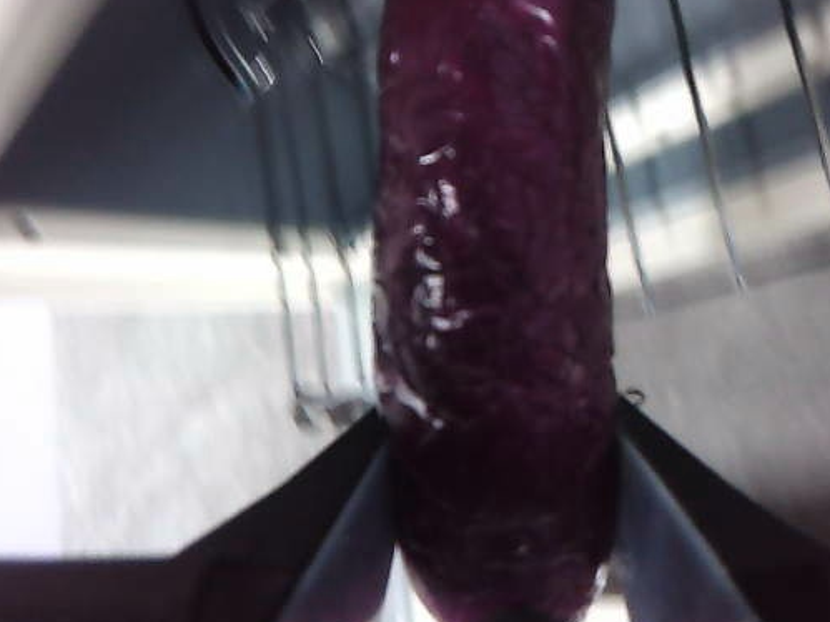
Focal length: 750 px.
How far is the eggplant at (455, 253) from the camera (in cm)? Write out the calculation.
Real span ≈ 3.2 cm
Opposite edges: (374, 254), (605, 253)
Span in pixels = sqrt((605 - 374)^2 + (254 - 253)^2) = 231 px
Depth = focal length * real span / span in pixels = 750 * 3.2 / 231 = 10.4 cm
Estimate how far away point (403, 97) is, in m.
0.098
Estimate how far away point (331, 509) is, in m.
0.089
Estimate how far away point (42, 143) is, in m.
0.235
